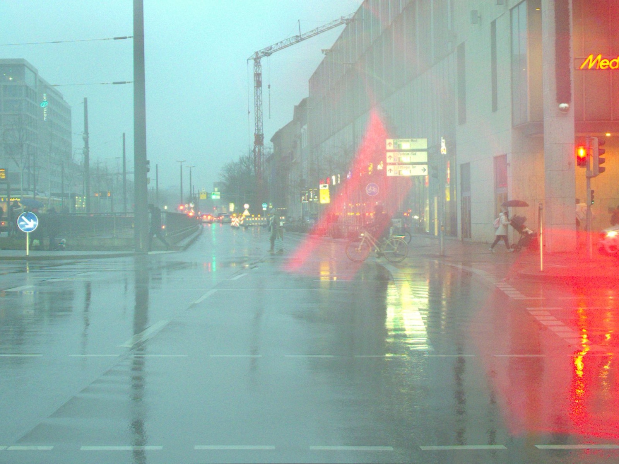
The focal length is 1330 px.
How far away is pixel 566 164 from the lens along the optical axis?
45.2 meters

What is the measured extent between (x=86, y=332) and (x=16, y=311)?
6.98 ft

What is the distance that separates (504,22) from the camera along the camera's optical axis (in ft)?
178

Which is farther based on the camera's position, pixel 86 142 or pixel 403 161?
pixel 403 161

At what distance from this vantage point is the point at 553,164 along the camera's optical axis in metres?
51.0

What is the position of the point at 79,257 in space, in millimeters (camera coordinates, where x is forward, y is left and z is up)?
(39655, 6905, -755)

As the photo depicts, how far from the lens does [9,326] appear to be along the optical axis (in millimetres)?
39161

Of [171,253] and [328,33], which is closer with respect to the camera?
[171,253]

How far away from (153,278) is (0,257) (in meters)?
4.54

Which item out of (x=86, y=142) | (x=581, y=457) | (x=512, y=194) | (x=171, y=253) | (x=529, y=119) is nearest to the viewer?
(x=581, y=457)

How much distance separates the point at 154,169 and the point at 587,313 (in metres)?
15.6

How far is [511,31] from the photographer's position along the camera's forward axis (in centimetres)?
5587

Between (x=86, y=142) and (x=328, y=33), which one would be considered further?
(x=328, y=33)

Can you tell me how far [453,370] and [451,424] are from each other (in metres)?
2.26

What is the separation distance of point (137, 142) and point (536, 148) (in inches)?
706

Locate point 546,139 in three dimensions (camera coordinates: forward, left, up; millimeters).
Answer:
(51009, -9092, 3533)

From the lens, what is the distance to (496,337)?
56.4 meters

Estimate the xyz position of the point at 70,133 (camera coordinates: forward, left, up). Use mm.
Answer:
(39487, 7143, 2905)

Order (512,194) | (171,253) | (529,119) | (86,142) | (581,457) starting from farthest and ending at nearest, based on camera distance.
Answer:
(529,119), (512,194), (171,253), (86,142), (581,457)

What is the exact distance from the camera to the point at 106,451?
8.15 meters

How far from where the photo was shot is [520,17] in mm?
51107

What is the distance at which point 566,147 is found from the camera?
45.2m

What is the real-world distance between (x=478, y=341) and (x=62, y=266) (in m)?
22.8
